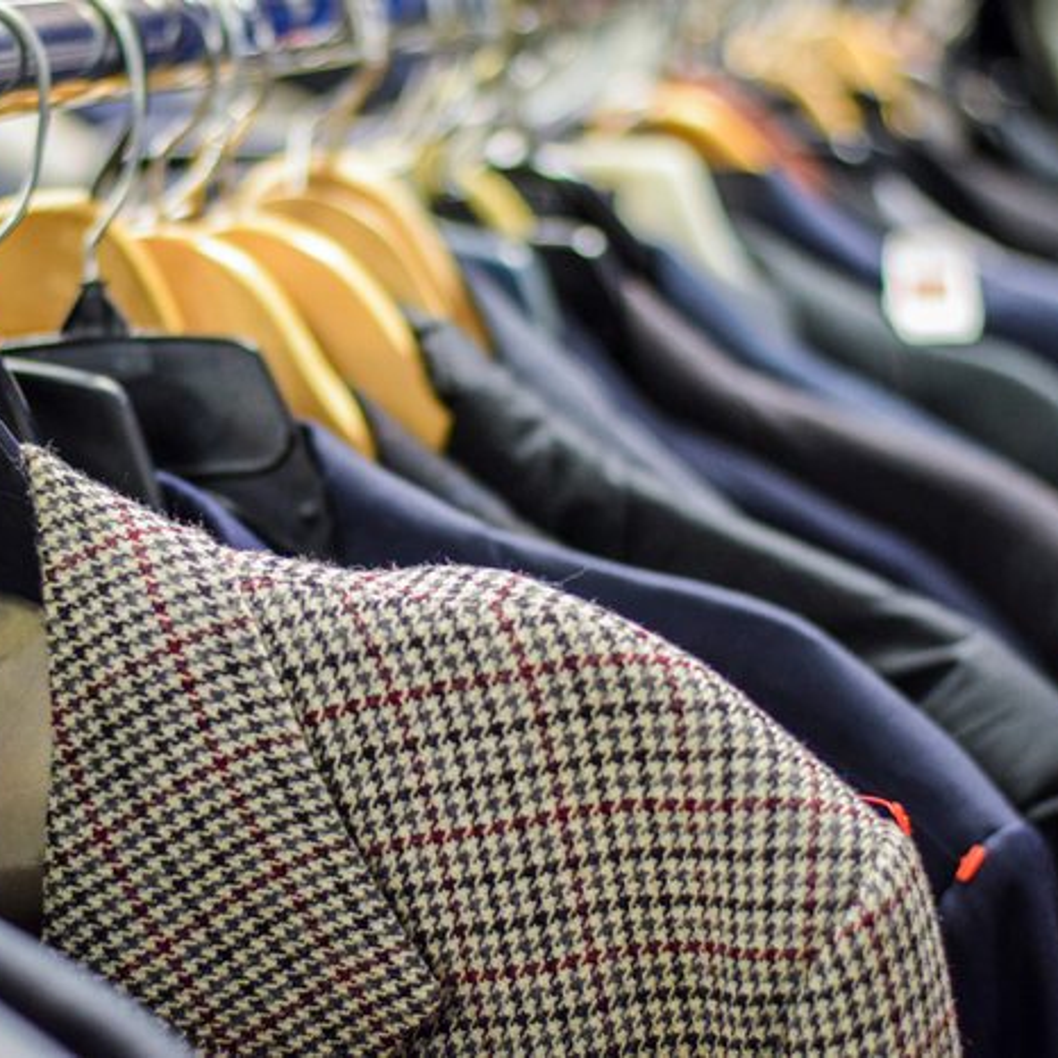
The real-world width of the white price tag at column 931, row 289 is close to 0.05 m.
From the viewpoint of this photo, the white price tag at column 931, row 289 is 1.33 m away.
